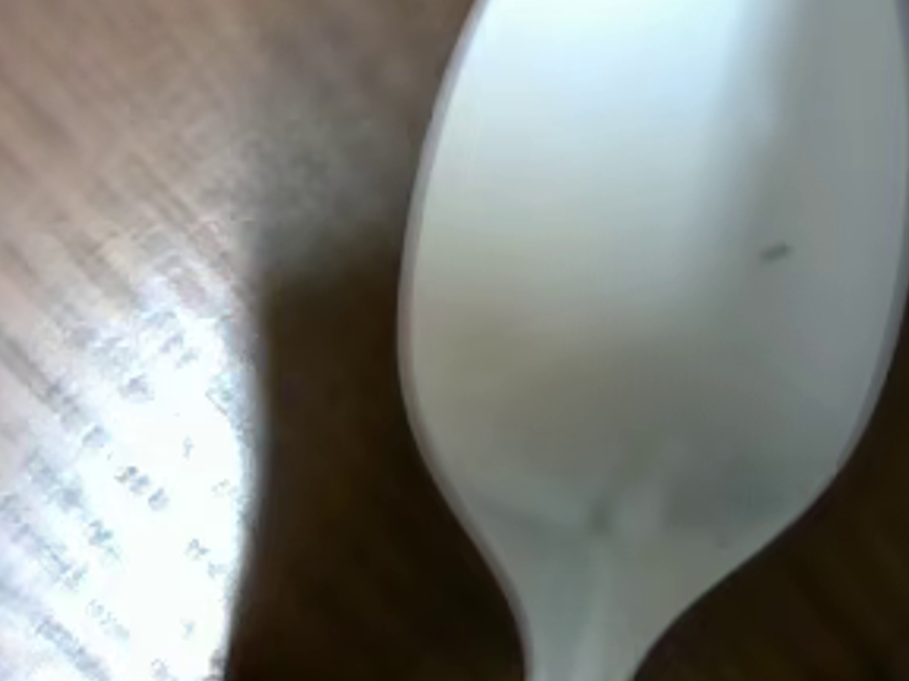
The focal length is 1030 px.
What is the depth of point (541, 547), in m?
0.091
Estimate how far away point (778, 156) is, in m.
0.078
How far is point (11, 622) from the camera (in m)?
0.094
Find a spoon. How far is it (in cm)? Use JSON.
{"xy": [664, 228], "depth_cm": 7.9}
